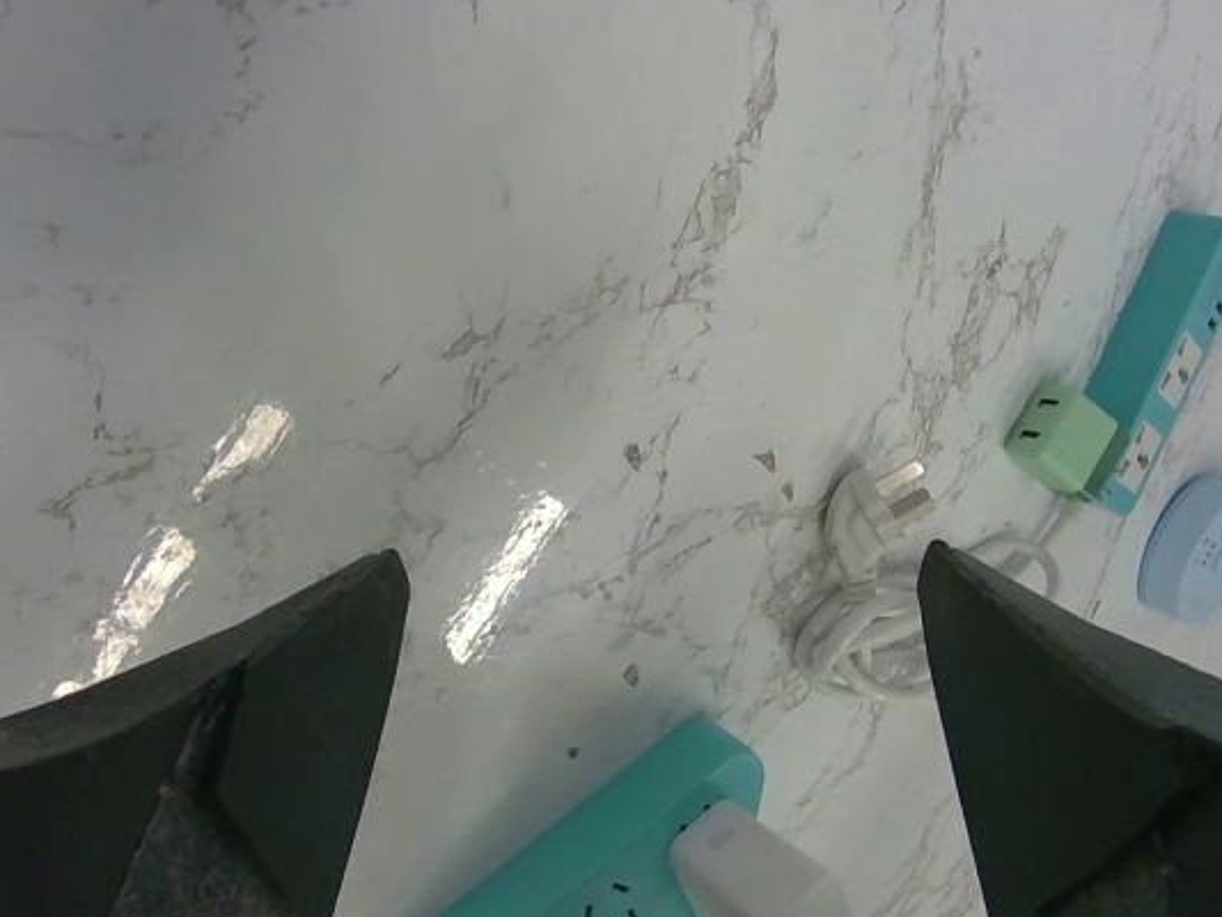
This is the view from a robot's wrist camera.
the green plug seen at (1060, 441) how wide
a. 1.6 inches b. 3.2 inches
a. 1.6 inches
Depth to the green plug seen at (1060, 441), please.
a. 24.9 inches b. 16.4 inches
b. 16.4 inches
